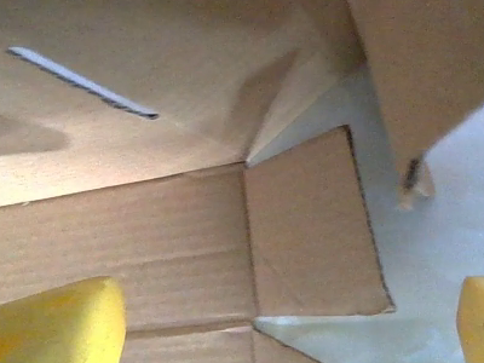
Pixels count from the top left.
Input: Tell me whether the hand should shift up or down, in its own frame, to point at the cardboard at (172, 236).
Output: down
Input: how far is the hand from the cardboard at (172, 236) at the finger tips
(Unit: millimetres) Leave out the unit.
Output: 74
